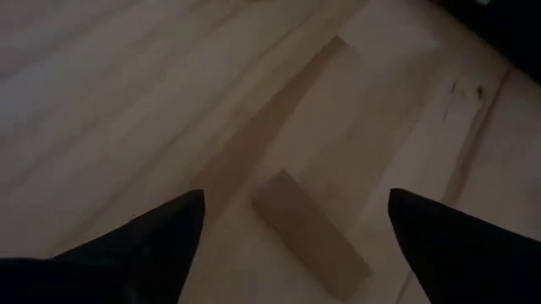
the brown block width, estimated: 28 millimeters
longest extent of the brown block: 79 millimeters
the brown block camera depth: 164 millimeters
